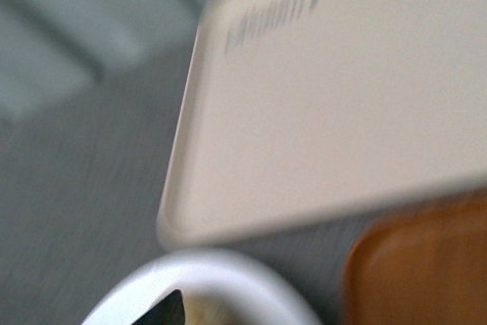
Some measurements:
With respect to the fingers, the orange-brown wood-grain tray at (427, 273) is located on the right.
Ignoring sideways offset, the orange-brown wood-grain tray at (427, 273) is ahead of the fingertips along the gripper's axis by 2.9 inches.
